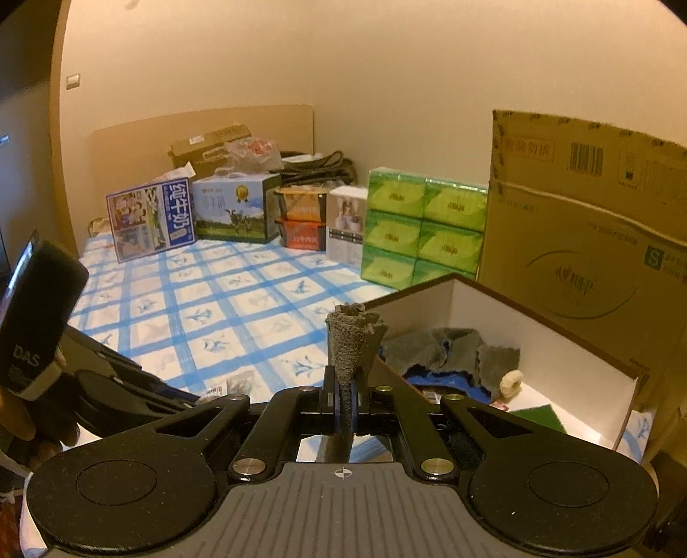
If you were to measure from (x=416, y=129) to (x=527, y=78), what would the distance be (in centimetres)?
55.5

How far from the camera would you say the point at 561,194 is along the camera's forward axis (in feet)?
1.254

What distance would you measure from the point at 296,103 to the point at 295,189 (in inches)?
48.27

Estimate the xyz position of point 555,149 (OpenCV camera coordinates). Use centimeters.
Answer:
(31.9, -22.0, 36.5)

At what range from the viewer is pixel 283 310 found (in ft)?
2.003

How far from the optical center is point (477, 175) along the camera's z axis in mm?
1055

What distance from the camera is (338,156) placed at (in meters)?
1.611

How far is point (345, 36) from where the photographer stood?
1.319m

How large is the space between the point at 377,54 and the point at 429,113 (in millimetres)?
454

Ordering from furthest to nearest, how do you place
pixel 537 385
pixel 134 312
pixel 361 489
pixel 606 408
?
pixel 134 312 > pixel 537 385 > pixel 606 408 > pixel 361 489

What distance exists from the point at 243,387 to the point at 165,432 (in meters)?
0.383

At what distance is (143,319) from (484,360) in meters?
0.628

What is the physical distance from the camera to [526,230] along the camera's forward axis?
458mm

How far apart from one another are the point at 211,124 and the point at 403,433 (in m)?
1.868

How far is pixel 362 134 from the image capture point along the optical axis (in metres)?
1.485

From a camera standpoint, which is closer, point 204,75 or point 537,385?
point 537,385

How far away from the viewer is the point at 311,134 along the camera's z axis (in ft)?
6.040

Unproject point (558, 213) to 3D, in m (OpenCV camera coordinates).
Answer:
(0.328, -0.127, 0.396)

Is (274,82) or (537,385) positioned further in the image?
(274,82)

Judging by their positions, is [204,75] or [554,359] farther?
[204,75]

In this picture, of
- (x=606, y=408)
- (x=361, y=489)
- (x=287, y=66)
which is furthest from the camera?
(x=287, y=66)

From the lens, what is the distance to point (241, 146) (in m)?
1.332

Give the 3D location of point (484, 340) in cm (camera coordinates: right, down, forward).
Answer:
(22.7, 6.9, 47.8)
